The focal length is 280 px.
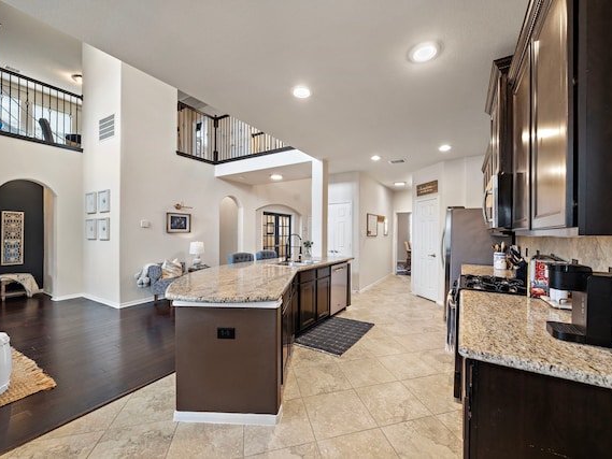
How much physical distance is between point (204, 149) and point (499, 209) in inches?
262

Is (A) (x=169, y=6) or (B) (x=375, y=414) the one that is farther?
(B) (x=375, y=414)

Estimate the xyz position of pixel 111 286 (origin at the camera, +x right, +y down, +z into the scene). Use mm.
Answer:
(-3400, 1000, 5037)

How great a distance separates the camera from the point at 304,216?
29.6 feet

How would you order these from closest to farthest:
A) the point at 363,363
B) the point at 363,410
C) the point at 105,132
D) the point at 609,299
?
the point at 609,299 → the point at 363,410 → the point at 363,363 → the point at 105,132

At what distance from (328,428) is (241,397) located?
633 mm

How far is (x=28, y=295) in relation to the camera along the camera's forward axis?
5584mm

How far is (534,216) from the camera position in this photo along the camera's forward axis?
46.6 inches

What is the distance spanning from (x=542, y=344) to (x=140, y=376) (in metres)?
3.01

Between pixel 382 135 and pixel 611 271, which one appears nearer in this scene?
pixel 611 271

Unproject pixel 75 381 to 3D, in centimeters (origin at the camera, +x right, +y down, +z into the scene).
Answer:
(-201, 133, 253)

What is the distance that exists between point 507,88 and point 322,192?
10.7 feet

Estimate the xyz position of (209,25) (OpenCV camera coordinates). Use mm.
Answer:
(-564, -1199, 1660)

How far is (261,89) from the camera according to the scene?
2.44 m

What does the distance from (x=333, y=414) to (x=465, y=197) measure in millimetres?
4224

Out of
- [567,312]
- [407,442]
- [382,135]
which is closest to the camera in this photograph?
[567,312]

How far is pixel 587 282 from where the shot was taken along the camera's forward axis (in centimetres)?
100

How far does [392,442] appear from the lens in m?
1.75

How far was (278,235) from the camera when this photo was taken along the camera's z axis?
28.0ft

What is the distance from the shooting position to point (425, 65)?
2017 millimetres

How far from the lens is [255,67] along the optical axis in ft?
6.88

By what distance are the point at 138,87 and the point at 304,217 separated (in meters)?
5.35

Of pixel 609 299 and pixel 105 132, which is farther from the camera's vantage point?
pixel 105 132
